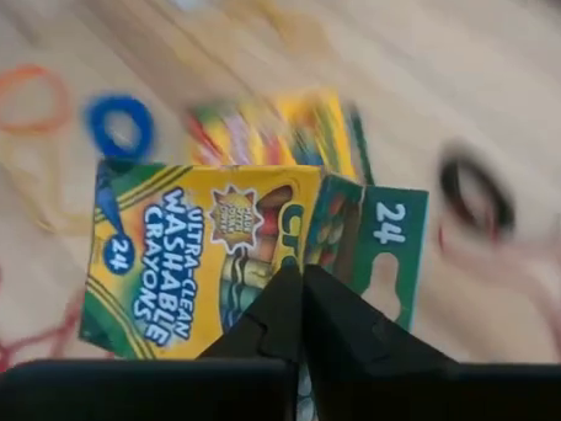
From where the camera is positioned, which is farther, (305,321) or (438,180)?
(438,180)

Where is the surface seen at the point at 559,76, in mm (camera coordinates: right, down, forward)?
(198, -95, 287)

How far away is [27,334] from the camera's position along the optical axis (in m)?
0.227

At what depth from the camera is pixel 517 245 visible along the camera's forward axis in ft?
0.800

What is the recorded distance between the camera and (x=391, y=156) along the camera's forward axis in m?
0.266

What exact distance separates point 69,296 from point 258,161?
139 millimetres

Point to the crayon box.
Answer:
(201, 265)

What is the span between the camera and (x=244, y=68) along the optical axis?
0.958ft

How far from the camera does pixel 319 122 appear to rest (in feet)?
0.802

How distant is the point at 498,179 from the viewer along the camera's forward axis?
0.851ft

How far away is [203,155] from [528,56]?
248 millimetres

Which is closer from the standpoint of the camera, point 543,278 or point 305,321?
point 305,321

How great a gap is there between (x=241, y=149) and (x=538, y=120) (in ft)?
0.669

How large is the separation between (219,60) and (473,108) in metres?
0.184

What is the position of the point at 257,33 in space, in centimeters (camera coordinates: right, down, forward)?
(-1.8, -13.5, 30.4)

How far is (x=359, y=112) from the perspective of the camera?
27.8cm

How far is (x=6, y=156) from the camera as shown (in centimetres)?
26.7
